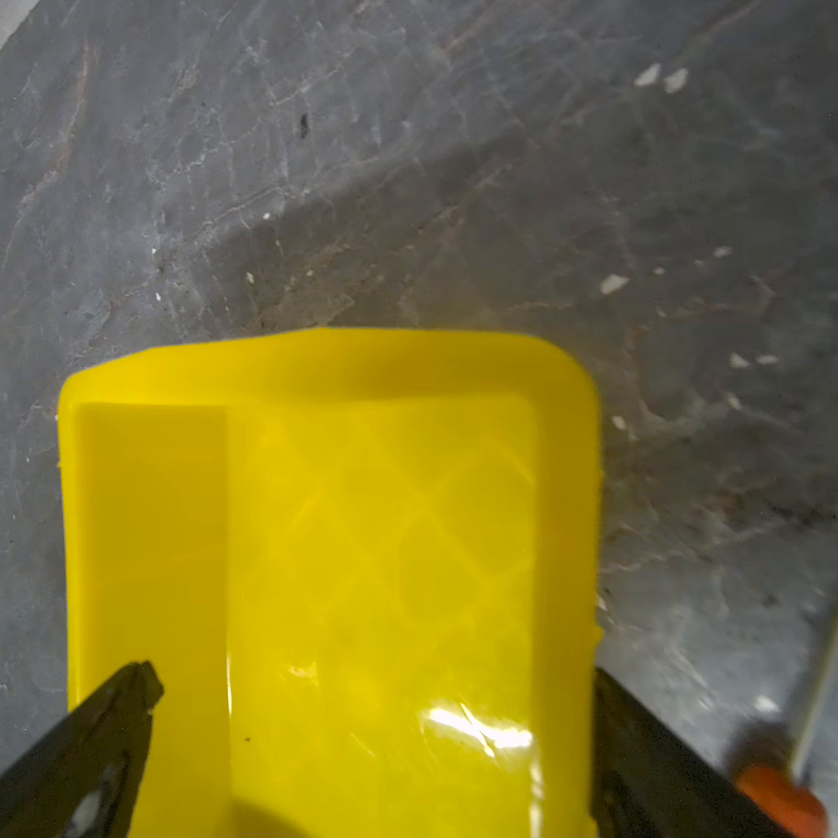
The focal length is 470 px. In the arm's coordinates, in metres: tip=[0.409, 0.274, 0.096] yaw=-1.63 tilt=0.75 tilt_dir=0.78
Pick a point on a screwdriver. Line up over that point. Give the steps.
Screwdriver: pixel (837, 632)
Where the gripper would land: (496, 575)
Offset right in the image ≈ 0.084 m
Offset up in the image ≈ 0.002 m
Image right, in the arm's axes = (cos(yaw), sin(yaw)) = (cos(-1.63), sin(-1.63)) = (-0.059, -0.998)
Image up, in the arm's axes = (-sin(yaw), cos(yaw)) = (0.998, -0.059)
Move = offset right × image right + offset up × image up = 0.084 × (-0.059, -0.998) + 0.002 × (0.998, -0.059) = (-0.003, -0.084) m
Target = tip + move = (0.409, 0.274) + (-0.003, -0.084) = (0.406, 0.190) m
Distance to move = √((-0.003)² + (-0.084)²) = 0.084 m
Lined up to begin with (within 0.02 m)? 0.084 ≥ 0.02, so no
